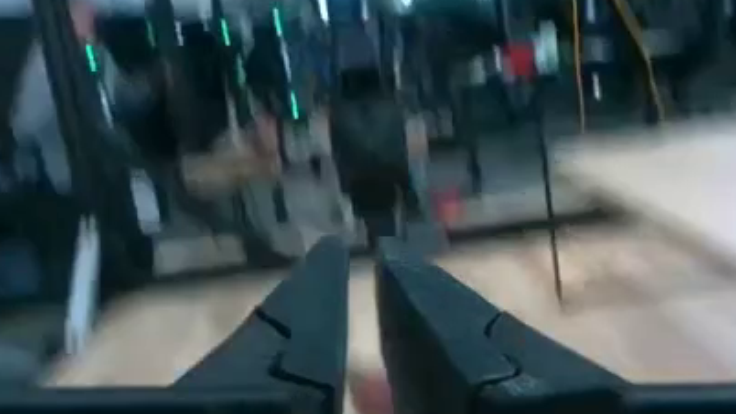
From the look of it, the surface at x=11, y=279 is 84cm from the camera.
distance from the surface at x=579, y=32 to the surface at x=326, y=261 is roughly 429cm
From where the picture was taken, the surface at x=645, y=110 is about 412cm away.
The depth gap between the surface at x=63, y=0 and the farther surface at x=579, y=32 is 330cm.
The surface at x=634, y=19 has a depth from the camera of 403cm.
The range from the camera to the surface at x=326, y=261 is 9cm.
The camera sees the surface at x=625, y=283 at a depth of 62cm.
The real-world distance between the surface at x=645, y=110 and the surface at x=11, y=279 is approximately 412cm.
